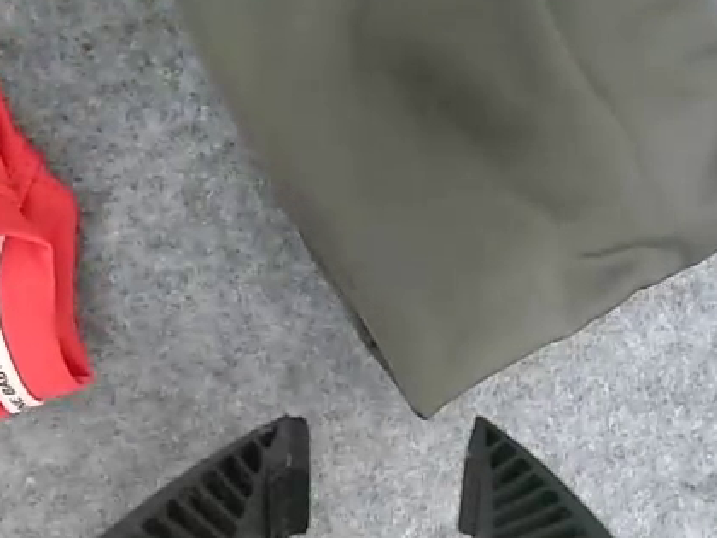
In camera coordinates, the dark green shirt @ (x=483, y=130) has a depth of 24.3 cm.
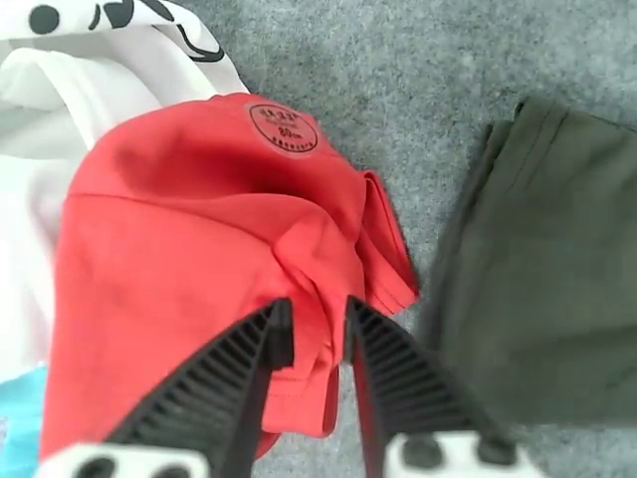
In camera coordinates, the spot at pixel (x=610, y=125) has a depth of 23.2 cm.
